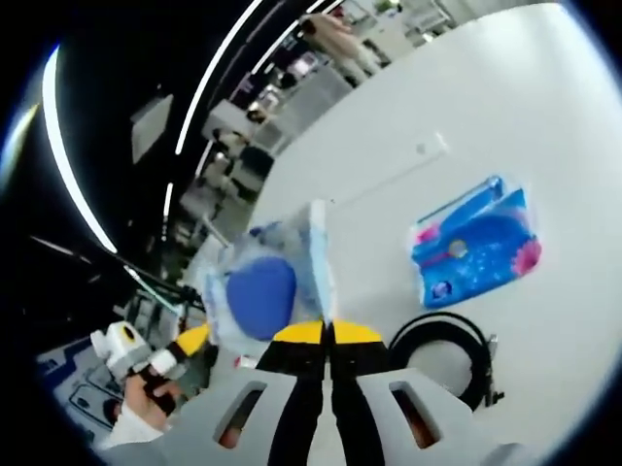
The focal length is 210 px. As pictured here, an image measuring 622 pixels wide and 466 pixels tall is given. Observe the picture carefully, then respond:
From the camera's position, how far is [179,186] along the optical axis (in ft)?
12.842

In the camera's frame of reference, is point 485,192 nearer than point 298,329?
No

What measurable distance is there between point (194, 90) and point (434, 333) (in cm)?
454.0

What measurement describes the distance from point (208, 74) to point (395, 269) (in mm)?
4461

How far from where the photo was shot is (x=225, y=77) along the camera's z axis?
2.924 meters

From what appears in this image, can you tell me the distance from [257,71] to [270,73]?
340 mm

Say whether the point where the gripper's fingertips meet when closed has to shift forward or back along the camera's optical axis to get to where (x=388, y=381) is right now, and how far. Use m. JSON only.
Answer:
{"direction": "back", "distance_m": 0.074}

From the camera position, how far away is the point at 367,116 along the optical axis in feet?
1.565

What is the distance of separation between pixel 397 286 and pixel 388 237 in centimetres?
7.1

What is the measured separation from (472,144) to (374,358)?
0.929ft

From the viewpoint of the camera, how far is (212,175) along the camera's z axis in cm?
407.6

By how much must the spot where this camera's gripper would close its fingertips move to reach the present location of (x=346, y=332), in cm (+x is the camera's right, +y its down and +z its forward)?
(0.1, -0.3, -3.5)

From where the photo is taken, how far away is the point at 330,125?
65.5 centimetres

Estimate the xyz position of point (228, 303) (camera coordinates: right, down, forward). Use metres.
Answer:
(-0.098, 0.080, 0.189)

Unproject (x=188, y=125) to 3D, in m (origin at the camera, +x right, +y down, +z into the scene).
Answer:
(-2.834, -2.144, 3.274)

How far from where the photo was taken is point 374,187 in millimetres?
329

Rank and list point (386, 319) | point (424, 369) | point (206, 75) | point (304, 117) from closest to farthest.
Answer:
point (424, 369)
point (386, 319)
point (304, 117)
point (206, 75)

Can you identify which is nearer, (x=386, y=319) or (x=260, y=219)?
(x=386, y=319)

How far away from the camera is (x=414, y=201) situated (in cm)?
25.2

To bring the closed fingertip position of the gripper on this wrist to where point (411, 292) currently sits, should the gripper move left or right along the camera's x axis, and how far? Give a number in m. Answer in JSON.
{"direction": "right", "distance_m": 0.084}

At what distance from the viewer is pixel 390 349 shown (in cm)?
17.6

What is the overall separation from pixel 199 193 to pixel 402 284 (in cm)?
504.5

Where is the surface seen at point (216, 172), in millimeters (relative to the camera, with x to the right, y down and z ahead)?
(-2359, -1222, 4035)

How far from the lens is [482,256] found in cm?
14.6

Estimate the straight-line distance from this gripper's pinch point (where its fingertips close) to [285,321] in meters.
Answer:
0.054

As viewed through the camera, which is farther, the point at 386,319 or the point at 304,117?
the point at 304,117

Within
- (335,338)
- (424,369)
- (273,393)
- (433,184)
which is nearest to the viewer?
(273,393)
